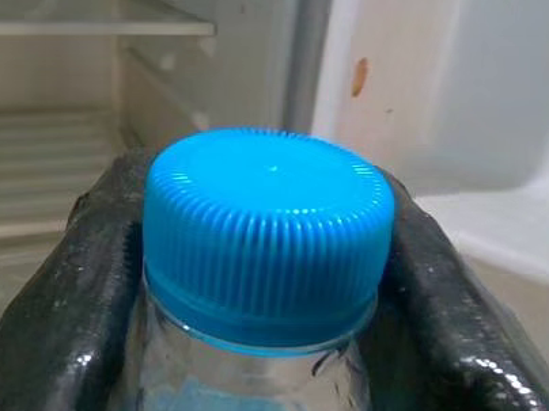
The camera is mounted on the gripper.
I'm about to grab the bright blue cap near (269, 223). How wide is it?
2.9 centimetres.
